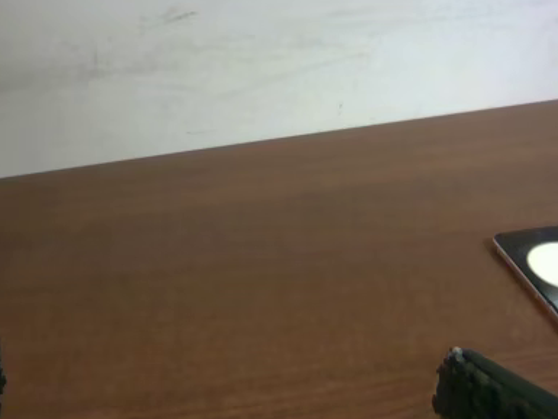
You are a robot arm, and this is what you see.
Could you tell me how far apart the surface at (441, 345) and the surface at (470, 276) really are? A rough figure will do. Looks like 3 inches.
Of the two, the surface at (271, 406) and the surface at (136, 9), which one is farther back? Looks like the surface at (136, 9).
what depth is the surface at (441, 345) at
A rough figure will do. It's roughly 12 inches from the lens.
Which of the surface at (332, 377) and the surface at (470, 276) is at the front, depth-wise? Should be the surface at (332, 377).
How far from the camera would you say the surface at (25, 189) is? A rough figure will do. I'd estimate 22 inches.
Depth to the surface at (5, 93), please. A rough figure will do. 22 inches from the camera.
Say how far the surface at (136, 9) is from the surface at (332, 377). A rough figure will do. Best guess: 18 inches.
